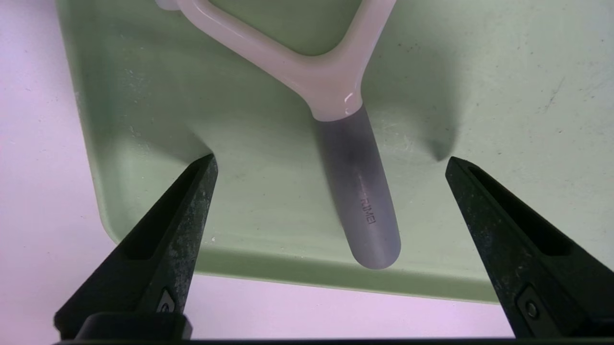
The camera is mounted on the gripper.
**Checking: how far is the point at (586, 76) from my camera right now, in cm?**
~11 cm

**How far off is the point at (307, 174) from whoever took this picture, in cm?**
~13 cm

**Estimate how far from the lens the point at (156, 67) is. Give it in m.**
~0.10 m

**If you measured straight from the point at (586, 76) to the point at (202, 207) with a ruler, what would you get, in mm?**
~143 mm

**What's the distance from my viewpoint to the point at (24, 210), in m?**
~0.14 m

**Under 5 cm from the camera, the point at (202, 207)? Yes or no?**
No

